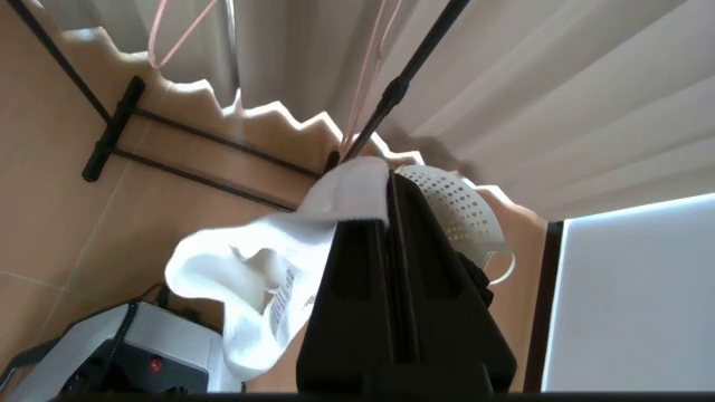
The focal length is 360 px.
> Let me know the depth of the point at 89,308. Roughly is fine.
In this image, the depth of the point at 89,308 is roughly 111 centimeters.
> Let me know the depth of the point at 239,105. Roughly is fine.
In this image, the depth of the point at 239,105 is roughly 138 centimeters.
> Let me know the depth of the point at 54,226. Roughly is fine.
In this image, the depth of the point at 54,226 is roughly 113 centimeters.
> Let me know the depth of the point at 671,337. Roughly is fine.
In this image, the depth of the point at 671,337 is roughly 101 centimeters.
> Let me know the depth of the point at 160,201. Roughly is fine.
In this image, the depth of the point at 160,201 is roughly 123 centimeters.
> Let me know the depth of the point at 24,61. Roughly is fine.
In this image, the depth of the point at 24,61 is roughly 122 centimeters.
